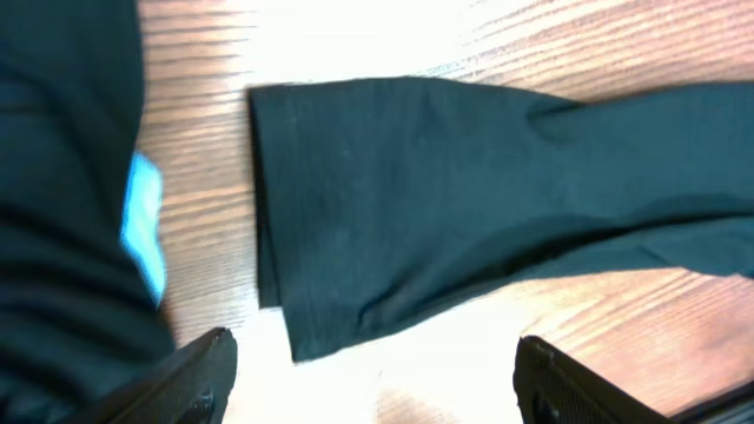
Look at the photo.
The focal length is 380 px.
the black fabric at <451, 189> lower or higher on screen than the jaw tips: higher
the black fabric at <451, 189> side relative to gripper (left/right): right
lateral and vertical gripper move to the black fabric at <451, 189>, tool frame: right: 2 in, down: 1 in
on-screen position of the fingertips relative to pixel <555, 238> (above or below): below
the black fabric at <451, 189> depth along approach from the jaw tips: 7 in
